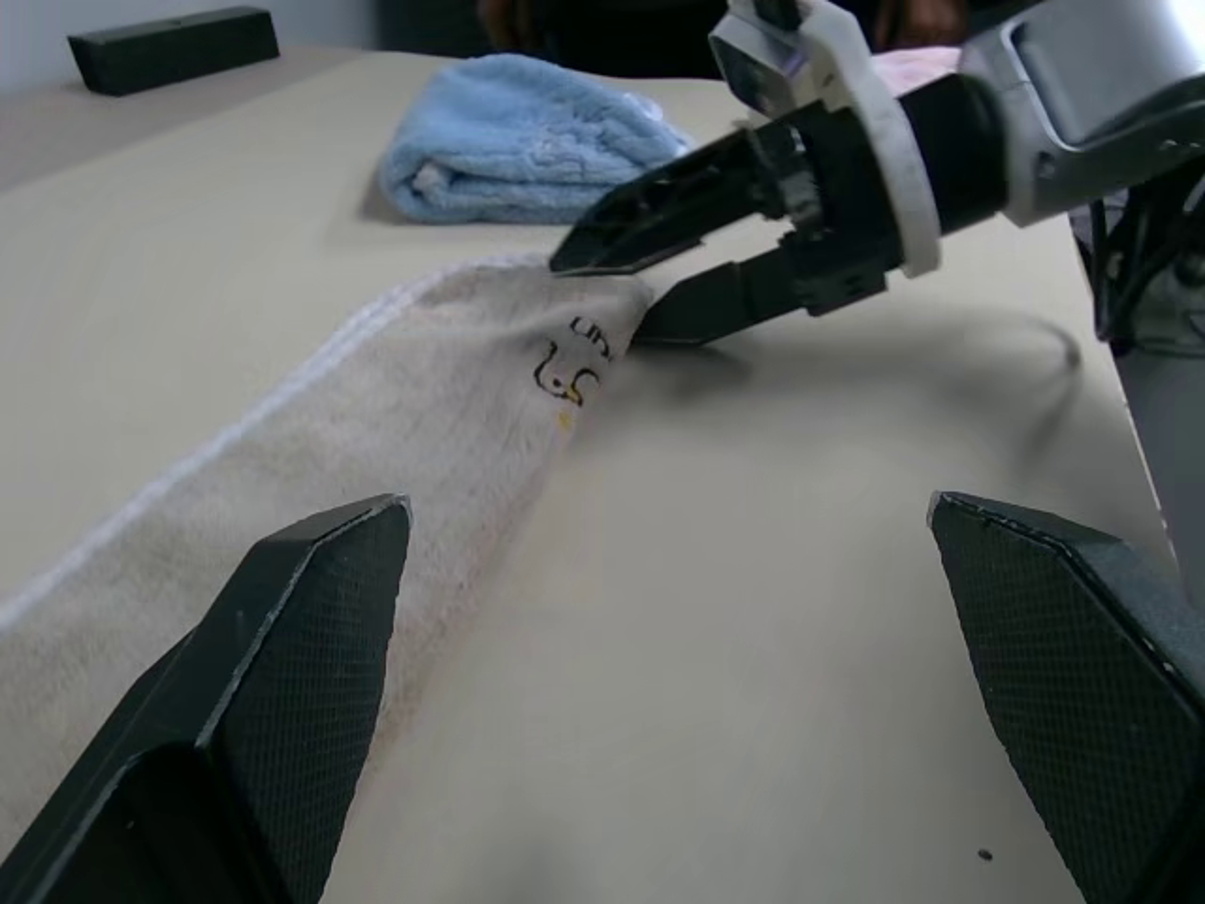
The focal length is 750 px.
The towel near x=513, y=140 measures 154 mm across.
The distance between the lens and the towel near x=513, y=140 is 389 mm.
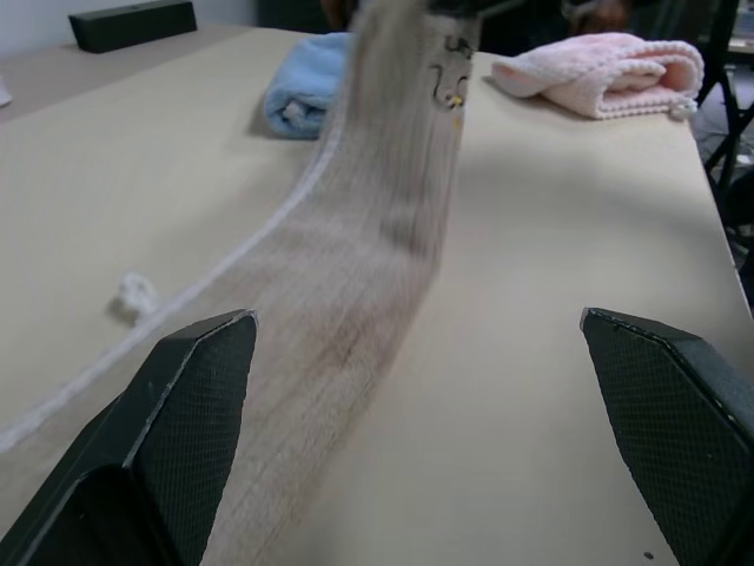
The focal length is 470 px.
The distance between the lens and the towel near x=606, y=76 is 434 mm.
